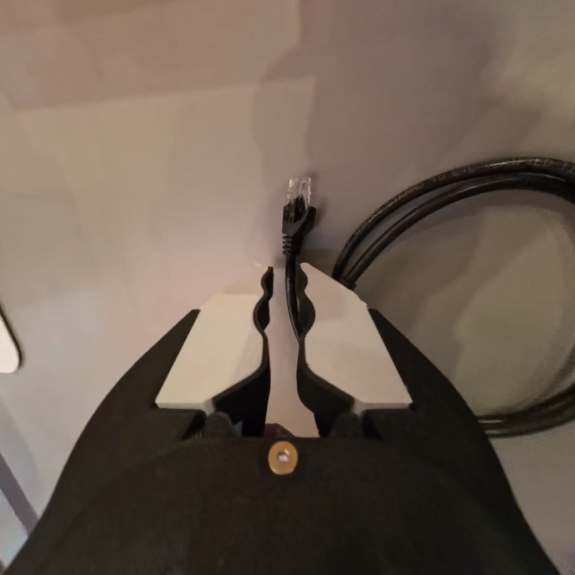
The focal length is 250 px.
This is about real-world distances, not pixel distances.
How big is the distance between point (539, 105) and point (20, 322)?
37.9 centimetres

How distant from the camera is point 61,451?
0.900ft

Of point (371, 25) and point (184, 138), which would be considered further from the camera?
point (184, 138)

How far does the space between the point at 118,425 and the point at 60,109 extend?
19.3 centimetres

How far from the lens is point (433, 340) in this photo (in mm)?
145

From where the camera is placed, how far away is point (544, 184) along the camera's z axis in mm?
108

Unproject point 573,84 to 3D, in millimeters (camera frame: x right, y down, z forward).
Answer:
(115, -82, 99)

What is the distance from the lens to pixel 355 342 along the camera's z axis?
79mm

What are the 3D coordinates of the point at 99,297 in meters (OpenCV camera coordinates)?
(-0.145, 0.007, 0.190)

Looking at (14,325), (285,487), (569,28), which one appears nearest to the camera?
(285,487)

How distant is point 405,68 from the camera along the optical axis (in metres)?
0.109

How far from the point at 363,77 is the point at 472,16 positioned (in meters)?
0.044

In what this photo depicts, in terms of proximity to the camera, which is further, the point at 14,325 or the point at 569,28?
the point at 14,325

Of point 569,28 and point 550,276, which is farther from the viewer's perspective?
point 550,276

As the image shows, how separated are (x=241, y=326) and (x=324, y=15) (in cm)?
14.0

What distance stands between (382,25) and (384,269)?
10.9cm

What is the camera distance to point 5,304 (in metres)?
0.216

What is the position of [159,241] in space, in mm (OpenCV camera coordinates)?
(-84, -31, 163)

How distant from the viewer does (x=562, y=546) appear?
170mm

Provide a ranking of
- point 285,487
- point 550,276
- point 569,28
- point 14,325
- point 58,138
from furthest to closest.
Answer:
point 14,325
point 58,138
point 550,276
point 569,28
point 285,487

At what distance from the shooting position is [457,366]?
5.78 inches

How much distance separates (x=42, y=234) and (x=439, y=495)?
26.1 cm

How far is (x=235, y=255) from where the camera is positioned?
15.5cm
